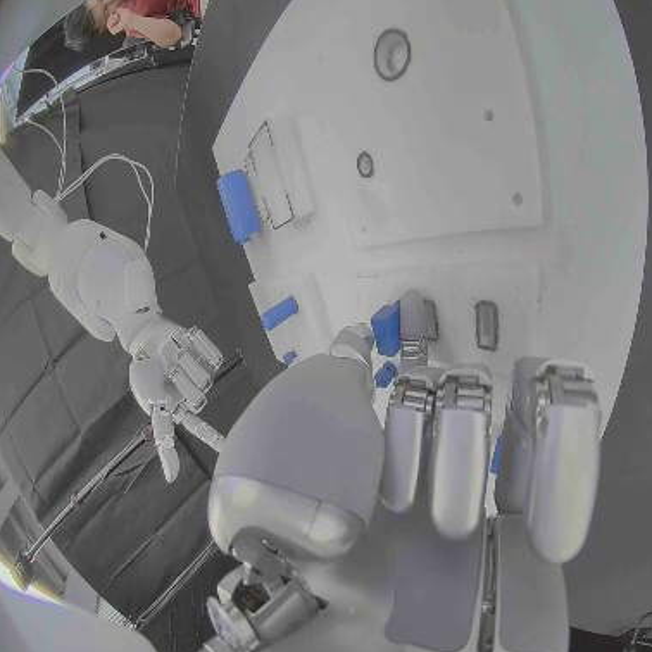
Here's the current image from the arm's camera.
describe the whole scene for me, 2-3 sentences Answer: A grey and silver robot hand fills the lower part of the frame, with its fingertips by a blue block on a white surface. The surface has boards with holes and slots, plus several other blue pieces. Another robot hand is on the left over dark cloth, and a person in red is at the top left.
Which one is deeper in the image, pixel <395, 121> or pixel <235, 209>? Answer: pixel <235, 209>
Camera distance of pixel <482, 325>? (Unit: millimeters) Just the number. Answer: 89
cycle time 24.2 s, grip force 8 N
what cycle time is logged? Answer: The logged cycle time is 24.2 s.
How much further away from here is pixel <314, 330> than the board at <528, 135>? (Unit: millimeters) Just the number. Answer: 165
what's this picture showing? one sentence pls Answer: A robot hand is reaching over a white work surface with blue parts on it, while a second robot hand hangs off to the left.
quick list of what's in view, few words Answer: Two robot hands, blue parts, white boards, black cloth, cables, a person
